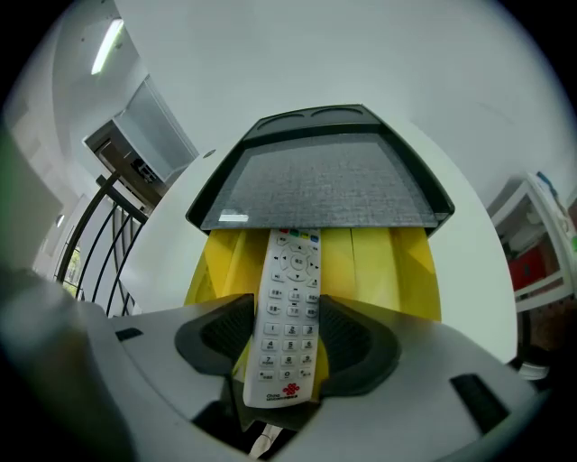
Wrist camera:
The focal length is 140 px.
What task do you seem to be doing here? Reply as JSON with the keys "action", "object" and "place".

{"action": "put in or take out", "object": "white remote control", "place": "yellow box"}

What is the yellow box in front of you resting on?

a white table

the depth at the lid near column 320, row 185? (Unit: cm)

11.8

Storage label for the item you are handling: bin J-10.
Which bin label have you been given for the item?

The item's label is bin J-10.

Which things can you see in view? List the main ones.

remote control, yellow box, dark lid, white table, gripper jaws, black bars, ceiling light

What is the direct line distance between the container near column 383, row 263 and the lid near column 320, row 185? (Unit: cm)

9.9

